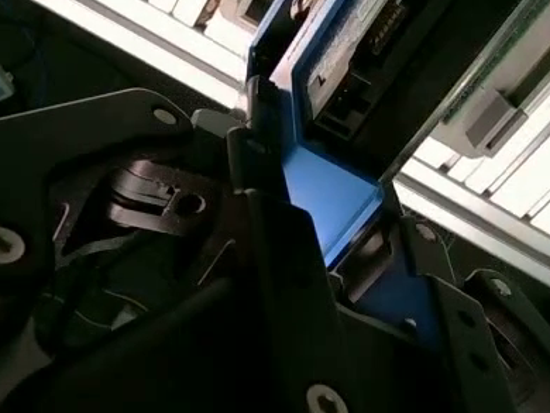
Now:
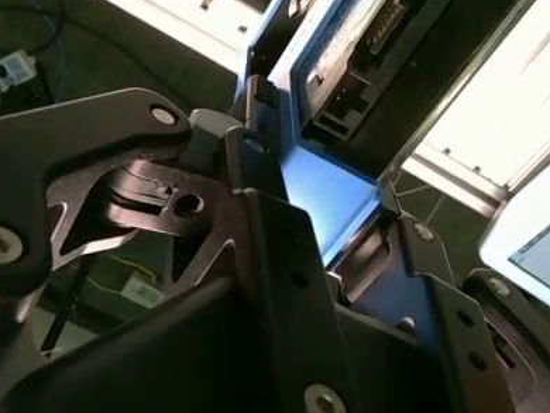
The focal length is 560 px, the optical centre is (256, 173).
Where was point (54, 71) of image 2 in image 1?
[33, 88]
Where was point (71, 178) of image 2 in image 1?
on the gripper
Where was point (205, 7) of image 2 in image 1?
[202, 27]
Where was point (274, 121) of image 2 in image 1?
moved
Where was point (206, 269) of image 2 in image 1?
on the gripper
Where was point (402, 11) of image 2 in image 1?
moved
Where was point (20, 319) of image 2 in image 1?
on the gripper
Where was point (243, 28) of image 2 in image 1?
hidden
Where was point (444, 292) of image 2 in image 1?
on the gripper
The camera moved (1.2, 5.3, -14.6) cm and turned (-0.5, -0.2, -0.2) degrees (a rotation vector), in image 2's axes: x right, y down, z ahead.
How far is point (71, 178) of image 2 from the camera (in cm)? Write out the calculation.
Same point in image 1: it moves with the camera, so can't triangulate
Depth ≈ 8.8 cm
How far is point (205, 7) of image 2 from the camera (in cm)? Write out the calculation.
Same point in image 1: (202, 27)
Lens distortion: small
Corrected for the turn = (202, 27) rotated by (0.5, 0.2, 0.2) degrees = (204, 22)
Parallax in y = 22 - 7 = 15 px
Pixels from centre = 22 - 173 = -151 px
Depth = (focal length * move down - pixels from centre * move ahead) / parallax = (560 * 5.3 - (-151) * (-14.6)) / 15 = (2968 - 2204.6) / 15 = 763.4 / 15 = 50.9 cm
